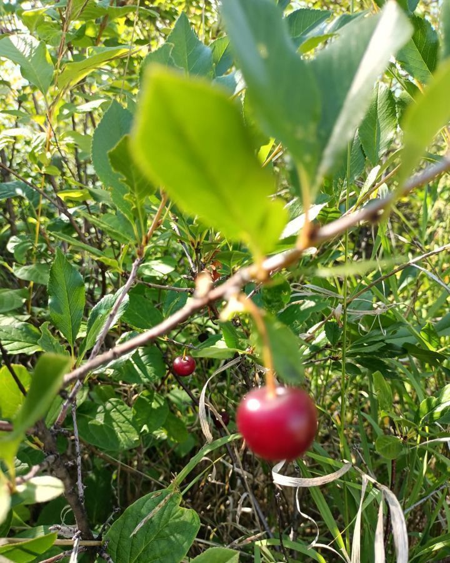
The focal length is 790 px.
What is the distance between the camera and the green leaf located at x=205, y=157? Answer in a sentence.
=> It's roughly 13.8 centimeters from the lens.
Is the cherry stem located at x=265, y=342 less than 9 centimeters from the camera? Answer yes or no.
=> no
Estimate how far from the lens the ripe red cherry located at x=277, y=422 is. Answer in a sentence.
=> The depth is 16.1 centimeters.
Of point x=204, y=122 and point x=350, y=110, which sits deeper in the scene? Answer in a sentence.
=> Point x=350, y=110 is deeper.
What depth does the camera see point x=332, y=69 at? Answer in a sentence.
=> Its depth is about 16.4 centimeters.
What's the distance to point x=260, y=415 from the camera position? Tell me briefly.
=> Somewhere near 16.3 centimeters.
What is the Euclidean distance between point x=260, y=415 and the green leaf located at x=205, y=157? Tell me briefly.
=> 5.6 centimeters
